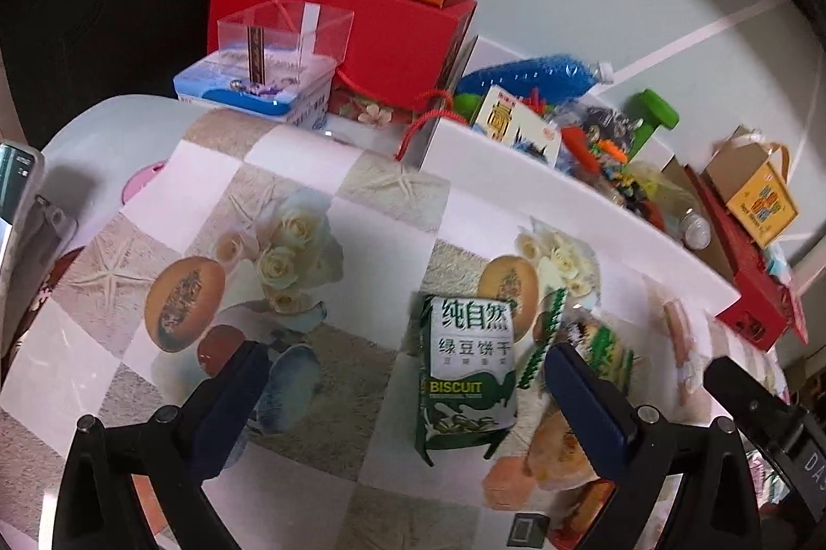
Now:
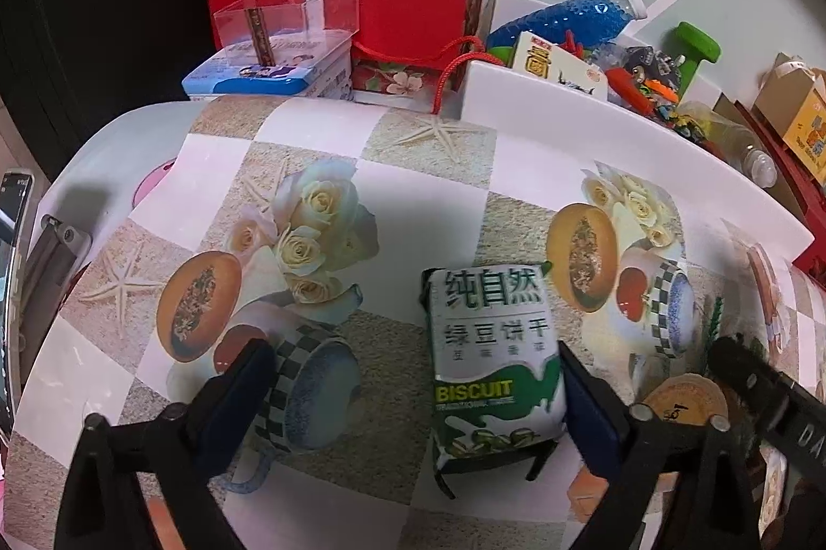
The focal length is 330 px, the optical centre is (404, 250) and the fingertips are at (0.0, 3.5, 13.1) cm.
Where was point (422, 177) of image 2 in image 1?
[384, 218]
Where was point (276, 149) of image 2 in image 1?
[264, 174]
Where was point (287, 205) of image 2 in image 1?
[268, 226]
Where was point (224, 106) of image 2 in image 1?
[218, 122]
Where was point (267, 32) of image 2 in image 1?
[262, 51]
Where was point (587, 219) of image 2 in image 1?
[515, 269]
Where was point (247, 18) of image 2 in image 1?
[248, 35]
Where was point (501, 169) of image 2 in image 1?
[449, 219]
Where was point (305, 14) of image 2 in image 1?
[299, 36]
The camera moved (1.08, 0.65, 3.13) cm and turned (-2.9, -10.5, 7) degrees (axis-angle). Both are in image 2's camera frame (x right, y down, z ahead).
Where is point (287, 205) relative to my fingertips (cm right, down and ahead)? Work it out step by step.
Match in image 1: (268, 226)
Lens distortion: small
Without the rotation = (268, 226) rotated by (2.9, 10.5, -7) degrees = (331, 223)
Shift in x = 331 - 287 = 44 px
Pixels from centre = 331 - 404 = -73 px
Depth = (focal length · move right - pixels from centre · move ahead) / shift = (330 · 1.08 - (-73) · 3.13) / 44 = (356.4 - (-228.49)) / 44 = 584.89 / 44 = 13.3 cm
Right of the camera ≈ -5.0 cm
Down from the camera ≈ -1.9 cm
From the fingertips = (right, down, depth) - fingertips = (-5.0, -1.9, 13.3) - (0.0, 3.5, 13.1) = (-5.0, -5.4, 0.2) cm
Is that point where the fingertips would close? no
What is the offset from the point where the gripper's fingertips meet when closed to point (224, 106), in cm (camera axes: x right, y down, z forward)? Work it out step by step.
Match in image 1: (218, 122)
Lens distortion: too large to triangulate
Depth ≈ 16.7 cm
Right of the camera ≈ -11.1 cm
Down from the camera ≈ -8.9 cm
From the fingertips = (right, down, depth) - fingertips = (-11.1, -8.9, 16.7) - (0.0, 3.5, 13.1) = (-11.1, -12.4, 3.6) cm
Is that point where the fingertips would close? no
